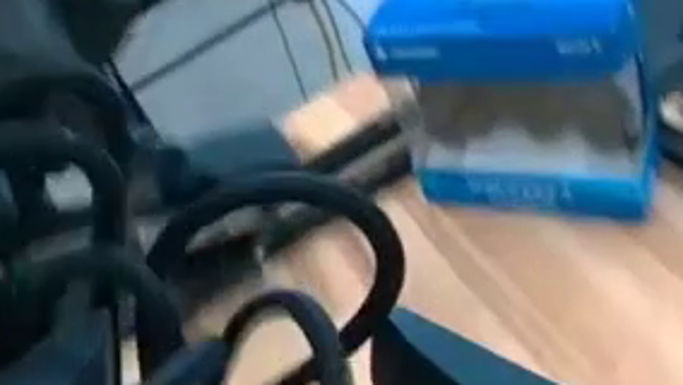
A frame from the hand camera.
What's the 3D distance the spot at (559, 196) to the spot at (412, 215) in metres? Approx. 0.125 m
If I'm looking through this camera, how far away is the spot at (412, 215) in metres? Approx. 0.720 m
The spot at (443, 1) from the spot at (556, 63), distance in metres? Approx. 0.094 m
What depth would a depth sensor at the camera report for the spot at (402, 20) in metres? Approx. 0.596 m
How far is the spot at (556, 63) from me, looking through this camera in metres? Approx. 0.554 m
